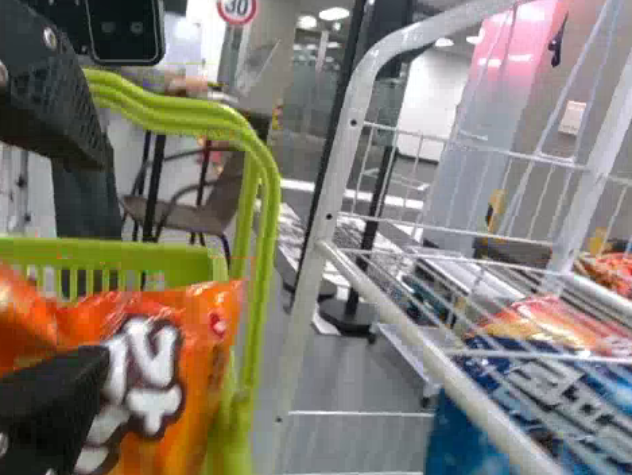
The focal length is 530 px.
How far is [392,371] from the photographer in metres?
2.285

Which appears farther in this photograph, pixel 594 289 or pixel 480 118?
pixel 480 118

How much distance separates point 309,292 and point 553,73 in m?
1.999

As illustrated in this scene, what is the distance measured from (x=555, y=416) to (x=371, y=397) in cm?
176.4

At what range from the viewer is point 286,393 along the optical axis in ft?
1.565

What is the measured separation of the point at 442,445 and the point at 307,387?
5.534 ft

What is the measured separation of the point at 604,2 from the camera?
1.799 meters

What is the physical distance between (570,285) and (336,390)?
5.450 ft

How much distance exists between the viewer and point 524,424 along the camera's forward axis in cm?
37.8

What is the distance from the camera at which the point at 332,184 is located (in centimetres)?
42.4

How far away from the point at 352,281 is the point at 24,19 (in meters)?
0.287

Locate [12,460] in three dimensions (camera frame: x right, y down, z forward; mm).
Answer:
(-72, 53, 121)

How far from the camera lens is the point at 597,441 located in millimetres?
340

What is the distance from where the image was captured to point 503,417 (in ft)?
0.726

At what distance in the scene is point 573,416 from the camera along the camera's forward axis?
14.22 inches

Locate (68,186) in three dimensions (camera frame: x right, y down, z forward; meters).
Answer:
(-0.839, -0.171, 1.772)

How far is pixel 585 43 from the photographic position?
1.893m

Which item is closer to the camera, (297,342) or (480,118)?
(297,342)

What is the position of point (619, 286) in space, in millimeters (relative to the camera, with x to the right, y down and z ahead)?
(640, 105, 1132)

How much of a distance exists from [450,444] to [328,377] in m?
1.777
